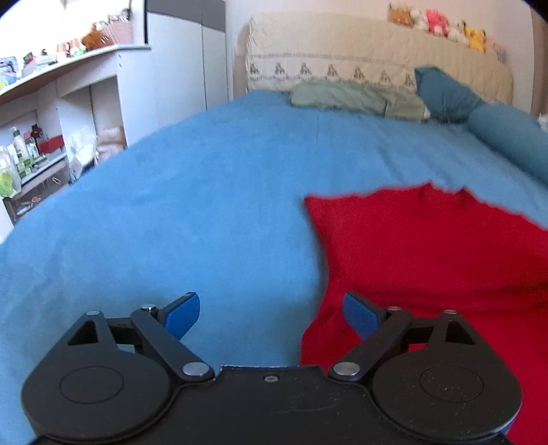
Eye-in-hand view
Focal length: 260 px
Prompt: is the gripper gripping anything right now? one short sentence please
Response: it doesn't look like it's gripping anything, its two black fingers are apart.

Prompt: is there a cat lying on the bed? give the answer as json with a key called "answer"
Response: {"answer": "no"}

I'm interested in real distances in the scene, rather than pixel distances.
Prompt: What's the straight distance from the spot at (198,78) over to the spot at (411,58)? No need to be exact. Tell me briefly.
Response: Approximately 1.17 m.

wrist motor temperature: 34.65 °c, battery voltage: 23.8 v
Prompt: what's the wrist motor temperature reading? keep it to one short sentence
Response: the wrist motor temperature is 34.65 °c.

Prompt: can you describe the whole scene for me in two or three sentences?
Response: a bed with a blue cover fills most of the view, with a red cloth item lying on its right side and pillows near a cream patterned headboard. there are colorful plush toys along the top of the headboard and a white shelf unit with bottles and other bits on the left. two black gripper fingers show at the bottom.

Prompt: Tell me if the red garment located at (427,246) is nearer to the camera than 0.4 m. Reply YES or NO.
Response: YES

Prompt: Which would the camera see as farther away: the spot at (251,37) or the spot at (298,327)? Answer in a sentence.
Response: I think the spot at (251,37).

